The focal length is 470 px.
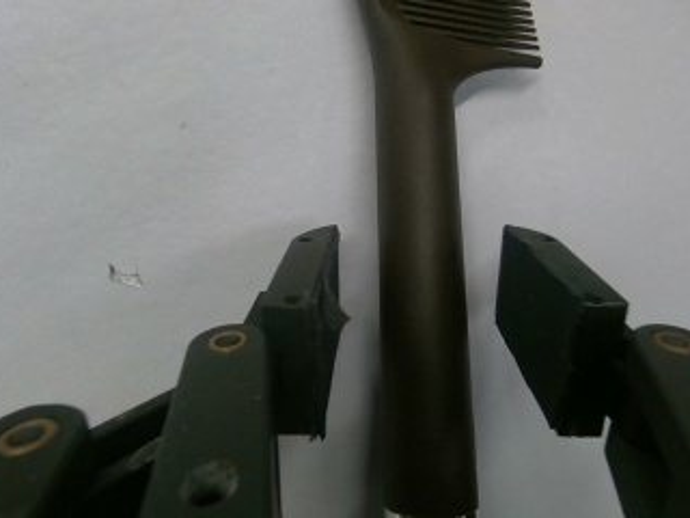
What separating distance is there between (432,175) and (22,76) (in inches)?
3.86

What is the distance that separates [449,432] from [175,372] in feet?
0.198

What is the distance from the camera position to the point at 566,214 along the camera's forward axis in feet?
0.394

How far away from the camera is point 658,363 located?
6.0cm

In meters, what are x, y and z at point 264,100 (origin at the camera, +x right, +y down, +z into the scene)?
(-0.020, -0.039, 0.117)

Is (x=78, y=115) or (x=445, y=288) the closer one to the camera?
(x=445, y=288)

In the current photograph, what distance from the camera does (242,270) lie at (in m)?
0.110

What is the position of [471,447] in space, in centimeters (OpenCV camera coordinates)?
(2.4, 3.6, 8.8)

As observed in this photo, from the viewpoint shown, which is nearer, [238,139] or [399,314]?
[399,314]

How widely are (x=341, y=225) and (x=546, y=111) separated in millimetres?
66

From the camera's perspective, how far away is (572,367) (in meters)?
0.069

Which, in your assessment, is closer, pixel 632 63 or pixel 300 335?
pixel 300 335

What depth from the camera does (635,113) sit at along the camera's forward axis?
128mm

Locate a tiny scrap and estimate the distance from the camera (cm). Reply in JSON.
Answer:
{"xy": [123, 279], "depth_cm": 10.7}

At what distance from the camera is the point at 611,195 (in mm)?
123

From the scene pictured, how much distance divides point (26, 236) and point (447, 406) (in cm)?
9.8

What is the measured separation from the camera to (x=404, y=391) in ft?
0.290

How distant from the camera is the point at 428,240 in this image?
92 mm
